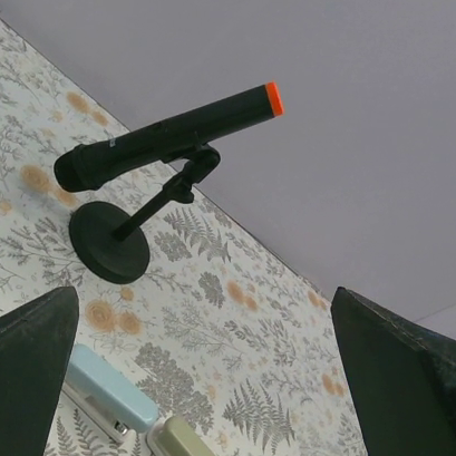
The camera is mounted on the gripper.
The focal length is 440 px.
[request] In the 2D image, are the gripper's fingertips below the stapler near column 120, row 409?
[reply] No.
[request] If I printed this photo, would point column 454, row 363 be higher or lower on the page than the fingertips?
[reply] Lower.
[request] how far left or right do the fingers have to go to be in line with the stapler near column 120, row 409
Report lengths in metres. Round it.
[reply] 0.08 m left.
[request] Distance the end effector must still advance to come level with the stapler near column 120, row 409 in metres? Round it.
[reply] 0.06 m.
